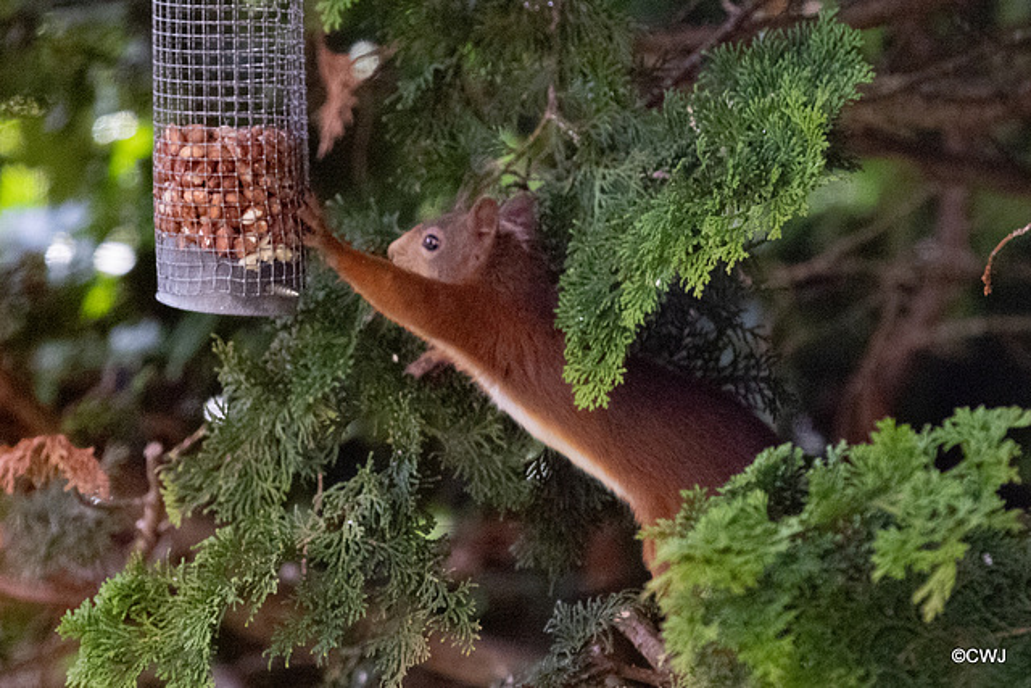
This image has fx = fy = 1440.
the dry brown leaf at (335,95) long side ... 5 cm
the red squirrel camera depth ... 61 cm
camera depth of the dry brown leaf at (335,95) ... 63 cm
